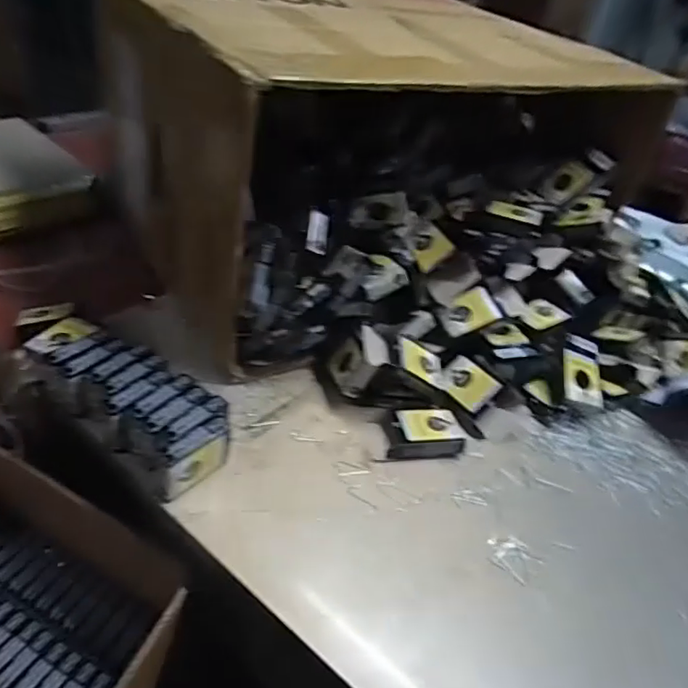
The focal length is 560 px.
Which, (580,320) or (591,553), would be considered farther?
(580,320)

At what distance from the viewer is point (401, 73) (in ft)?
1.721

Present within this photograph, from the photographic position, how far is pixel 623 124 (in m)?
0.738

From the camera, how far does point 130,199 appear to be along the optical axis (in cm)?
80.1

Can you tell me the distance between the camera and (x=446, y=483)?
1.823 ft

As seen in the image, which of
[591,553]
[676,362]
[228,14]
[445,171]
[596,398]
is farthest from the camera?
[445,171]

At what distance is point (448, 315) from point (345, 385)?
0.157m

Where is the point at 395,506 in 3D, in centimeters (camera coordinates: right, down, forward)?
(4.8, 15.5, 52.7)

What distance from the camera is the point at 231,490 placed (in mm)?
509

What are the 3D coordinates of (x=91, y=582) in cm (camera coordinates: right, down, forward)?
(-27.1, 25.7, 57.4)

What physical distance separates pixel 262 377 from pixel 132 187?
14.13 inches

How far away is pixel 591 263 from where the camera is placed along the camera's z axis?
0.722m

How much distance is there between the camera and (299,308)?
595 mm

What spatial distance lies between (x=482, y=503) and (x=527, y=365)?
205 millimetres

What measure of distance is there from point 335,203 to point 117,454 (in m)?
0.381

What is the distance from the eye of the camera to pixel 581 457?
60.8 cm

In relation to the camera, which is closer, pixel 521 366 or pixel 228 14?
pixel 228 14

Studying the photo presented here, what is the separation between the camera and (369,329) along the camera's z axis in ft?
1.985

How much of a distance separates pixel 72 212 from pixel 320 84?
51.3 cm

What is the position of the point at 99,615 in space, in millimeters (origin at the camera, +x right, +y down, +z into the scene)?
(-251, 280, 546)

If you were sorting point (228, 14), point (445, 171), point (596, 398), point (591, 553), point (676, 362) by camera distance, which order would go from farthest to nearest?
point (445, 171)
point (676, 362)
point (596, 398)
point (228, 14)
point (591, 553)

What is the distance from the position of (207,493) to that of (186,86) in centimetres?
38.3
